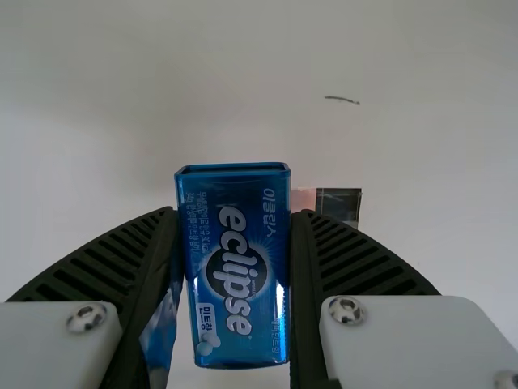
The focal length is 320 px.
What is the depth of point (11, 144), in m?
0.170
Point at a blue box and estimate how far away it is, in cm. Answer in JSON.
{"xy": [235, 210], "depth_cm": 11.0}
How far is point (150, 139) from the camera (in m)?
0.180
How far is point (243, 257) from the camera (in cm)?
11.3
